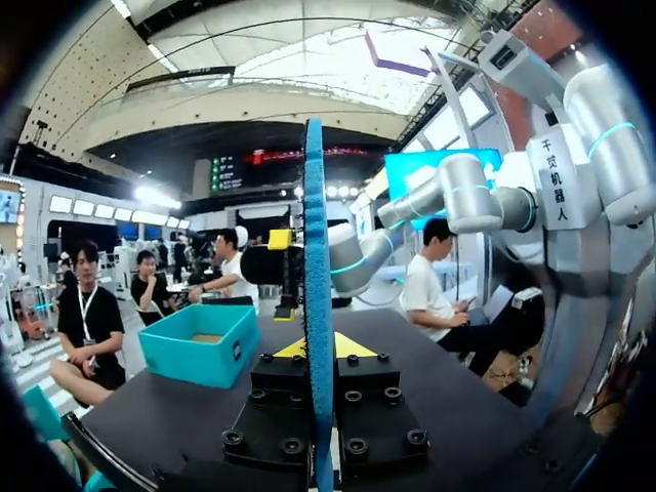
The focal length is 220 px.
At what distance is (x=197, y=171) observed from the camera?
551.6cm

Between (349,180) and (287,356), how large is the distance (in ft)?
21.37

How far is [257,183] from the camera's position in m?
5.85

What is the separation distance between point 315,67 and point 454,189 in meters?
5.37

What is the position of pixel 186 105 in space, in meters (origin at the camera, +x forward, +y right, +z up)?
(3.820, -3.660, 3.827)

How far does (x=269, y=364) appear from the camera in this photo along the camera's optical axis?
0.254ft

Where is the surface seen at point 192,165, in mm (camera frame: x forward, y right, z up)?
(5417, -4133, 2648)

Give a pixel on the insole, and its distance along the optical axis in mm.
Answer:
(315,309), 63 mm

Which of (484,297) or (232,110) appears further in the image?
(232,110)

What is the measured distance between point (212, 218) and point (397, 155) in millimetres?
5659

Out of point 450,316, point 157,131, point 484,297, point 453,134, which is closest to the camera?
point 450,316

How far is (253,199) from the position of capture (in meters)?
5.96

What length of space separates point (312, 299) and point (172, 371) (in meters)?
0.65

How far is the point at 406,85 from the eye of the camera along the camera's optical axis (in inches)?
147.99

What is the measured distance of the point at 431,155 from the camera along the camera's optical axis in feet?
4.92

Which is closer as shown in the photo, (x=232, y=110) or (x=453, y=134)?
(x=453, y=134)

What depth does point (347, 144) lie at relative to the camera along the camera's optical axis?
237.31 inches

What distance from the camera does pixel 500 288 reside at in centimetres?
113.5
